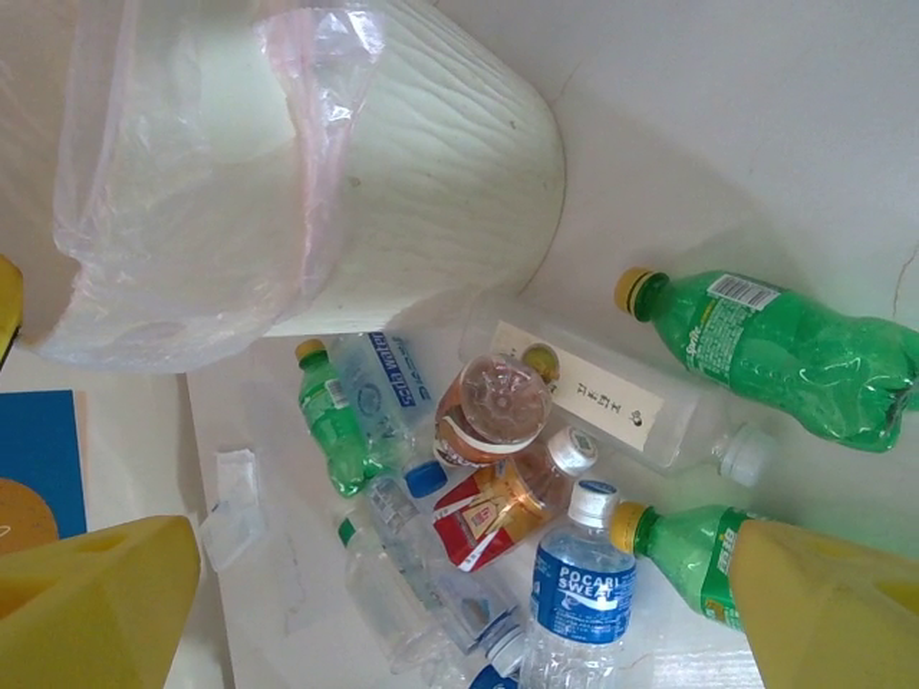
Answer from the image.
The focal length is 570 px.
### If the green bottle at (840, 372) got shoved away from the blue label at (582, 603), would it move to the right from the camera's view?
yes

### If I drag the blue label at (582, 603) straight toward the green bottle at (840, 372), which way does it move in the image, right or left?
right

